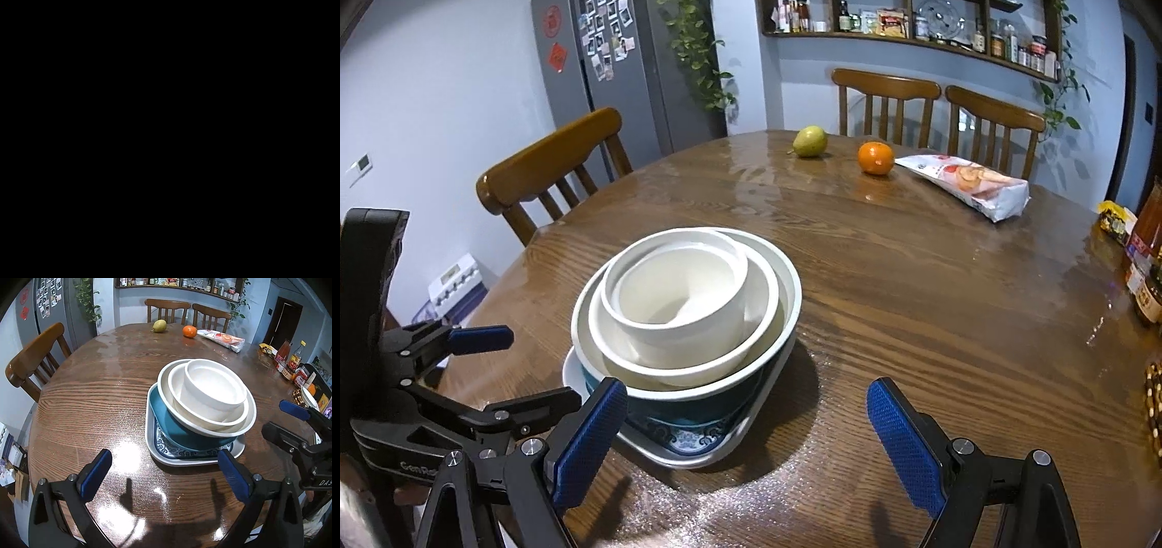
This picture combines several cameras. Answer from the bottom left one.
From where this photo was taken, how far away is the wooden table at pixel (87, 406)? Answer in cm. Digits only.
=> 19.9
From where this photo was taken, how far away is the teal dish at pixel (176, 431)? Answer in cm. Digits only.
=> 14.0
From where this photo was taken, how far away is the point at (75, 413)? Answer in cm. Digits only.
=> 18.7
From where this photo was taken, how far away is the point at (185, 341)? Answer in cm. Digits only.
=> 41.0
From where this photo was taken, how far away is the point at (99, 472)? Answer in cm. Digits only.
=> 8.0
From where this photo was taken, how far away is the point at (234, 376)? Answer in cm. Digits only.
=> 15.3
